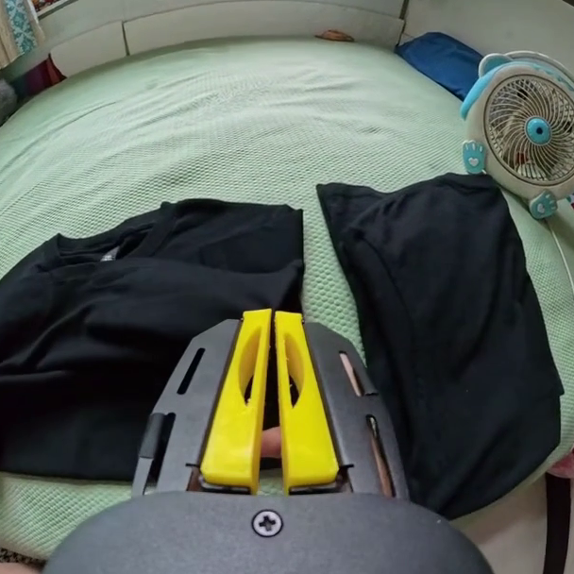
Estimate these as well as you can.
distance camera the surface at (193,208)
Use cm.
Estimated at 38.0 cm.

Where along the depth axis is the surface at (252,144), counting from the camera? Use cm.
Its depth is about 46.8 cm.

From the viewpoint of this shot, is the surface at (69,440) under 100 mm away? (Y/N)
N.

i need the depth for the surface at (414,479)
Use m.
Close to 0.189 m.

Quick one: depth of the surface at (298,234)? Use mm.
Approximately 354 mm.

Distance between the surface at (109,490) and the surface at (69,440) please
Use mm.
Just about 82 mm.

